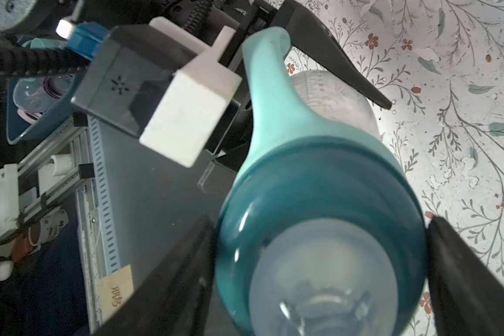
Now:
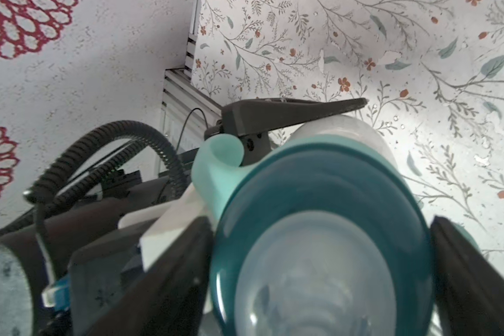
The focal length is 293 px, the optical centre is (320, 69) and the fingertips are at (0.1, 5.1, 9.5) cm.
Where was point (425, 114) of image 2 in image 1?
[419, 118]
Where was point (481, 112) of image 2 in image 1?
[463, 152]
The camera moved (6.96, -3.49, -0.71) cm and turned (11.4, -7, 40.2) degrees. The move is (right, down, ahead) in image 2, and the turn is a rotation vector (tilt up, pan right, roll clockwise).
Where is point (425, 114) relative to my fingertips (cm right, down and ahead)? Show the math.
Match in image 1: (419, 118)
Lens distortion: small
Without the rotation = (419, 118) rotated by (-11.4, 7, -40.2) degrees = (491, 83)
Shift in x = 491 - 425 = 66 px
Pixels from centre = 491 - 320 = 171 px
Depth = (focal length * move right - pixels from centre * move ahead) / shift = (293 * 6.96 - 171 * (-0.71)) / 66 = (2039.28 - (-121.41)) / 66 = 2160.69 / 66 = 32.7 cm
Right of the camera ~ 11.7 cm
Down from the camera ~ 4.8 cm
Offset = (right, down, depth) - fingertips = (11.7, 4.8, 32.7) - (0.1, 5.1, 9.5) = (11.6, -0.3, 23.2) cm
Between the fingers? no
